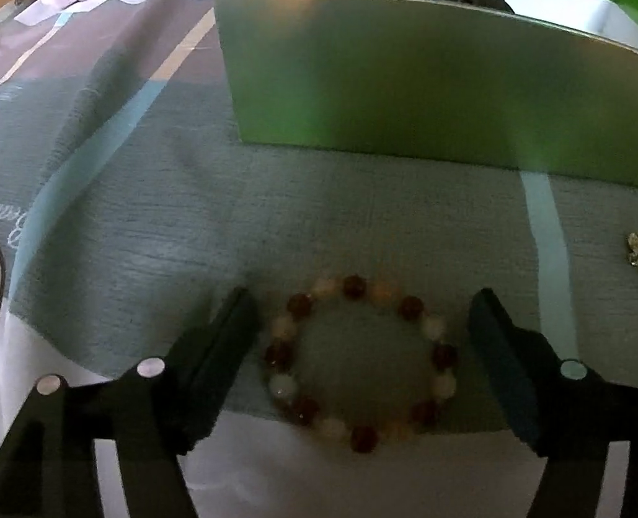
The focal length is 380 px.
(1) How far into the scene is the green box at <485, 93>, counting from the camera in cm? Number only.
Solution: 11.8
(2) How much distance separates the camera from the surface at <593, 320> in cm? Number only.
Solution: 11.4
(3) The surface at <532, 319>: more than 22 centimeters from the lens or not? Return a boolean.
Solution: false
